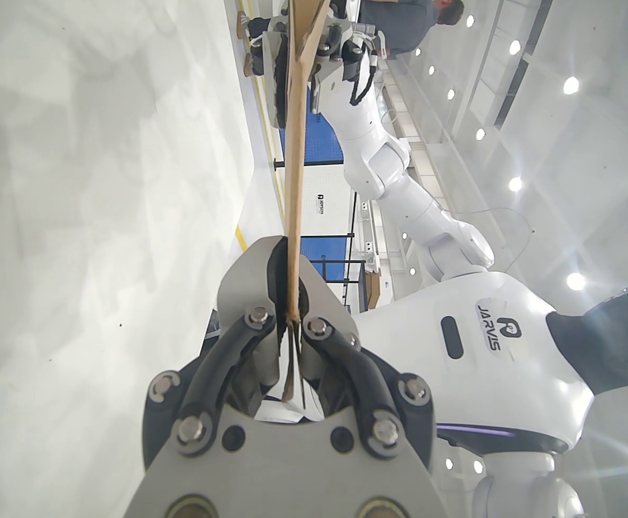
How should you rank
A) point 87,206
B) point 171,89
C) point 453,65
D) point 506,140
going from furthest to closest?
point 453,65 → point 506,140 → point 171,89 → point 87,206

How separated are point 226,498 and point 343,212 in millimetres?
3889

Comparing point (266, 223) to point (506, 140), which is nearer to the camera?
point (266, 223)

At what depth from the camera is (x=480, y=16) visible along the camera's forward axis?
3.736 meters

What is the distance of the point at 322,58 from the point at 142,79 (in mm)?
202

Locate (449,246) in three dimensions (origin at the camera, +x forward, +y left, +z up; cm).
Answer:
(58.0, -29.7, 2.8)

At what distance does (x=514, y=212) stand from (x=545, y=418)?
4.230 metres

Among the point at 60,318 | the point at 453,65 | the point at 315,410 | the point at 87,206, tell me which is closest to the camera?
the point at 60,318

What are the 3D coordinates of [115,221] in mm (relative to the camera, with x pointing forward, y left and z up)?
(214, 182, 35)

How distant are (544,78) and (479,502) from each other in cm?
445.6

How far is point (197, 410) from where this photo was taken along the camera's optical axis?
0.059 m

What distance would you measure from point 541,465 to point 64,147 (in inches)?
25.49

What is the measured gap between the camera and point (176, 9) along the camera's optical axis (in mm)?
292

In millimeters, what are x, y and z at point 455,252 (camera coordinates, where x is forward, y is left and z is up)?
(573, -306, 14)

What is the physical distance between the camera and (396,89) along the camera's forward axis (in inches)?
244.54

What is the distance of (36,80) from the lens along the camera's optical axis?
0.136m

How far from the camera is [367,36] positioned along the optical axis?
263mm

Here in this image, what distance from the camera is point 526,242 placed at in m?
3.506

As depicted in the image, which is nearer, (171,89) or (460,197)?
(171,89)

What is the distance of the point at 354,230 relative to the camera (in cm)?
408.8

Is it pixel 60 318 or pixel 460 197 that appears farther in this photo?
pixel 460 197

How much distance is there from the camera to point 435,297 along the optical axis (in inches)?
18.85

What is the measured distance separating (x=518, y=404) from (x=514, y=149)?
4411mm
